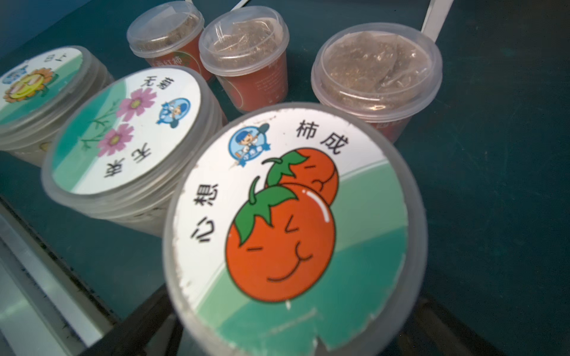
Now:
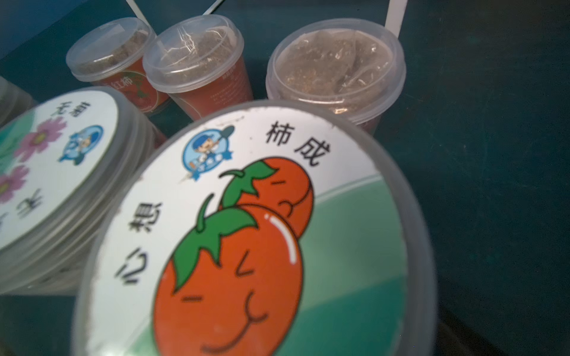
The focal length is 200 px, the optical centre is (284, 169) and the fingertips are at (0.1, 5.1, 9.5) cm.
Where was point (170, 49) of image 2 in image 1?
[223, 36]
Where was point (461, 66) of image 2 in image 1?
[492, 77]
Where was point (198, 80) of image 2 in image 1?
[247, 67]
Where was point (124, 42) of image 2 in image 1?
[179, 25]
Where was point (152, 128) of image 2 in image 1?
[220, 106]
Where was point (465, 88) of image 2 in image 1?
[493, 99]
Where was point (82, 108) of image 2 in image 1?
[167, 82]
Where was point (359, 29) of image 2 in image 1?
[401, 34]
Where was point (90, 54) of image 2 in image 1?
[148, 33]
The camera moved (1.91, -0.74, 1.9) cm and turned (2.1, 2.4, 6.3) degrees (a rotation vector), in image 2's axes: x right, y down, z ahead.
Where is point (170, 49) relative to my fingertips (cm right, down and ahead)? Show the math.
Same point in image 1: (223, 36)
Lens distortion: small
With the camera's turn undone = (223, 36) rotated by (-2.1, -2.4, -6.3) degrees = (201, 52)
Parallax in x = 201 - 170 = 31 px
Pixels from centre = 201 - 284 = -83 px
Depth = (focal length * move right - pixels from centre * move ahead) / parallax = (200 * 1.91 - (-83) * 1.9) / 31 = (382 - (-157.7)) / 31 = 539.7 / 31 = 17.4 cm
Right of the camera ~ -10.0 cm
Down from the camera ~ -9.7 cm
Offset = (right, down, depth) - fingertips = (-10.0, -9.7, 17.4) - (0.1, 5.1, 9.5) = (-10.1, -14.8, 7.9) cm
Would the fingertips close on that exact spot? no
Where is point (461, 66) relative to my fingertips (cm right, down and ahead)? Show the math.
Same point in image 1: (492, 77)
Lens distortion: small
With the camera's turn undone = (492, 77) rotated by (-2.1, -2.4, -6.3) degrees = (462, 69)
Parallax in y = 69 - 66 = 3 px, too small to triangulate
Depth by eye ~ 18.6 cm
Right of the camera ~ 16.5 cm
Down from the camera ~ -8.9 cm
Offset = (right, down, depth) - fingertips = (16.5, -8.9, 18.6) - (0.1, 5.1, 9.5) = (16.4, -14.0, 9.1) cm
Would the fingertips close on that exact spot? no
